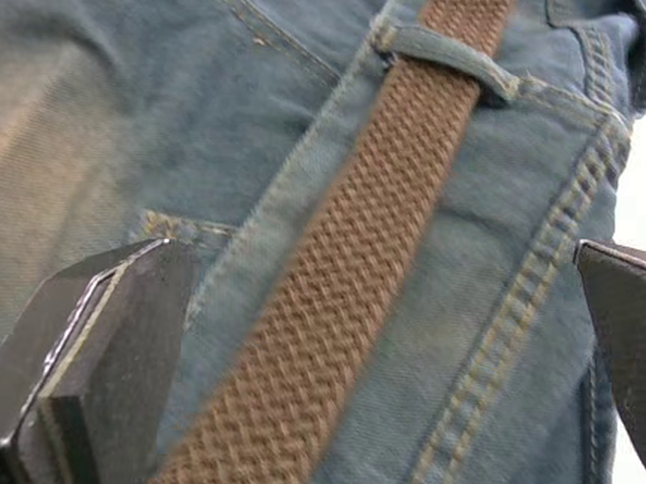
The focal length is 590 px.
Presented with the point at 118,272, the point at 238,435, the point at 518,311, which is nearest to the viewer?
the point at 118,272

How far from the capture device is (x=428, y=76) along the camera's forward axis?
0.659ft

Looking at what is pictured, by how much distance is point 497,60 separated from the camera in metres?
0.21

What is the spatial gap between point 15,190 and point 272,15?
0.10 m

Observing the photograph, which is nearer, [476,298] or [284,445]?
[284,445]

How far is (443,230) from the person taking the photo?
7.03 inches

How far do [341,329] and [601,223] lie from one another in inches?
3.64

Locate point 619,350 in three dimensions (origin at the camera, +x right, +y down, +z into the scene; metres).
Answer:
(0.042, 0.015, 0.081)

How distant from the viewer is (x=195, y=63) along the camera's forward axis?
172 mm

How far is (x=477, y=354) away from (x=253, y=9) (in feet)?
0.41

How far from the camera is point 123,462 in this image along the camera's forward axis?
6.8cm

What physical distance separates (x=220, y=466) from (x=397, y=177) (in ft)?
0.32

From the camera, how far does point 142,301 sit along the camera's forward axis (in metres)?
0.07

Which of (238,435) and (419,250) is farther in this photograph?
(419,250)

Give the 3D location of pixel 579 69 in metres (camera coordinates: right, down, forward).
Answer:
(0.095, -0.064, 0.212)

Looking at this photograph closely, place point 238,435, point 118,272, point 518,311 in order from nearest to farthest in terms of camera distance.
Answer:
point 118,272, point 238,435, point 518,311

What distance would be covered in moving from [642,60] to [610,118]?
0.241ft

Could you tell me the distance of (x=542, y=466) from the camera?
14.6cm

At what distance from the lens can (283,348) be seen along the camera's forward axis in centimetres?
13.5

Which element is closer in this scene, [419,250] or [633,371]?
[633,371]

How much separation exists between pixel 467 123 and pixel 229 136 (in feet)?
0.27

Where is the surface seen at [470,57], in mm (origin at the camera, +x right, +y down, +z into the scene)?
(51, -64, 200)

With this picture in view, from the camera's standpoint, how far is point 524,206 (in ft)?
0.58
